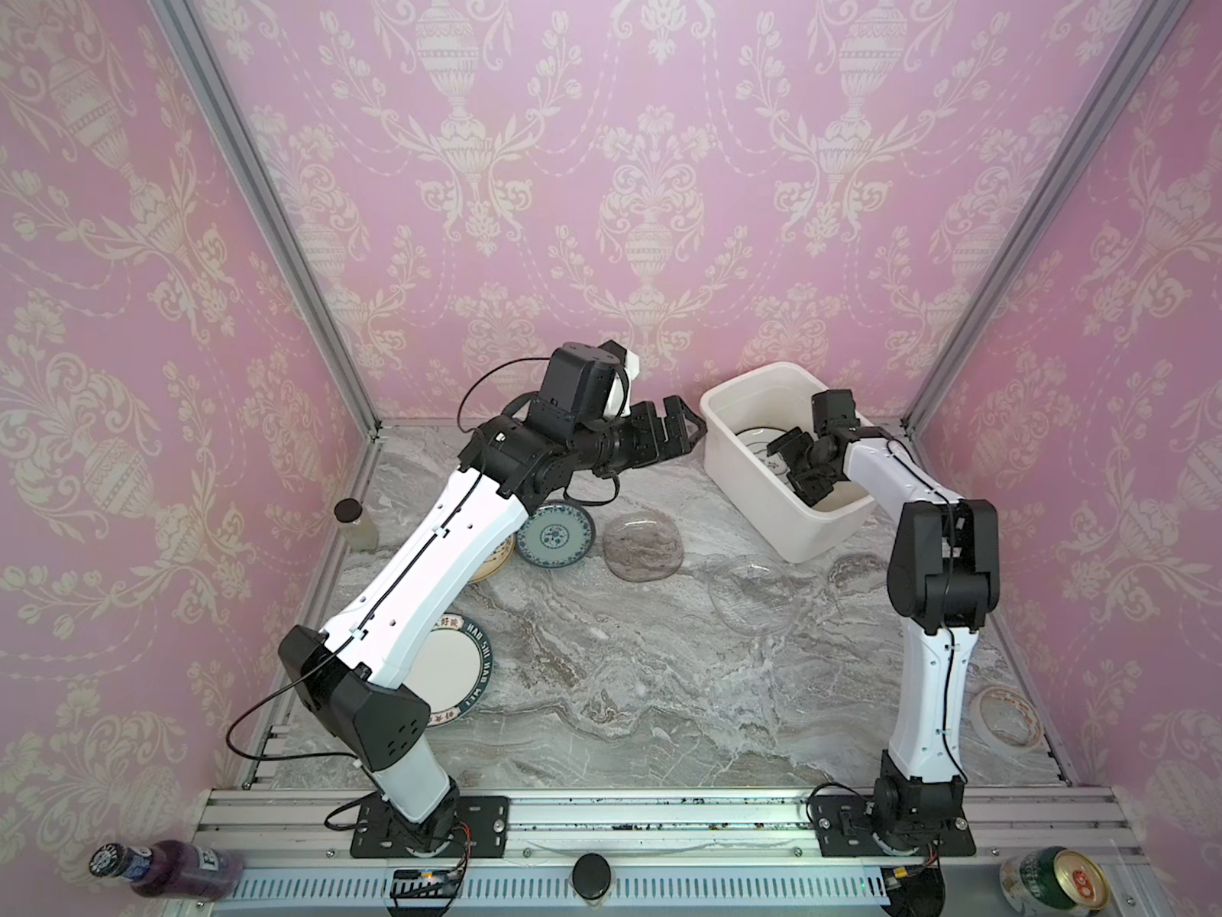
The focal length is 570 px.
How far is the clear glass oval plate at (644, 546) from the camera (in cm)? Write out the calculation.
True span ≈ 15.3 cm
Edges: (602, 546), (686, 546)
Span in the image = 686 - 602 = 84 px
Distance from the camera = focal length · true span / span in the image = 570 · 15.3 / 84 = 103.8 cm
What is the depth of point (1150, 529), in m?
0.732
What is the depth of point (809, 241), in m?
0.954
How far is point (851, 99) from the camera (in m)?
0.793
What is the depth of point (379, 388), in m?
1.207
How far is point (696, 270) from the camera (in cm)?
99.4
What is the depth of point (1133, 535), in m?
0.756
